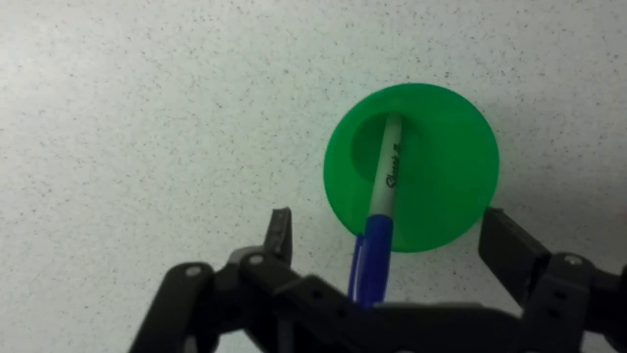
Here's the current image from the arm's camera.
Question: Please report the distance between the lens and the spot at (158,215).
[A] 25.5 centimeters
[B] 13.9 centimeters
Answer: [A] 25.5 centimeters

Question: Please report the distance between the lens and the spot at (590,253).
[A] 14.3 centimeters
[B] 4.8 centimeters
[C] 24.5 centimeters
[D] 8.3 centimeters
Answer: [C] 24.5 centimeters

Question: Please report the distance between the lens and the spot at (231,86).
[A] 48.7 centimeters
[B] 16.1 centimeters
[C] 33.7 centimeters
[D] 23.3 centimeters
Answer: [D] 23.3 centimeters

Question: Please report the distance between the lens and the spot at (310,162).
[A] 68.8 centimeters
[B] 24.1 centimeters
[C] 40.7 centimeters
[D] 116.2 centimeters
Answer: [B] 24.1 centimeters

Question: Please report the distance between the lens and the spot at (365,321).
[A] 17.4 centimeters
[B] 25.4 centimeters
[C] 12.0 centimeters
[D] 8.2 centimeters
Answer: [D] 8.2 centimeters

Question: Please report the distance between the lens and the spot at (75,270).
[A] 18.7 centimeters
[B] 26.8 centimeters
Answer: [B] 26.8 centimeters

